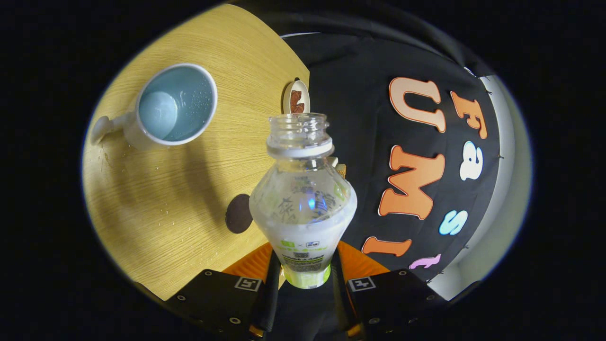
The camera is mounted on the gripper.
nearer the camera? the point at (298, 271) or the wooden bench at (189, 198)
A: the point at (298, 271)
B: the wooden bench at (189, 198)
A: the point at (298, 271)
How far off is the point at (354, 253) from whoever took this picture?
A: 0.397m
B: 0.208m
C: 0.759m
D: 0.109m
D: 0.109m
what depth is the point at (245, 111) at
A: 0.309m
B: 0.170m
A: 0.309m
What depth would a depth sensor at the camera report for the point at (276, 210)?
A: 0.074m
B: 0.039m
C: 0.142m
A: 0.074m
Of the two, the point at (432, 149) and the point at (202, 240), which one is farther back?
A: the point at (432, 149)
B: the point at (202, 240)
A: the point at (432, 149)
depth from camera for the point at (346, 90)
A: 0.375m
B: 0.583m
B: 0.583m
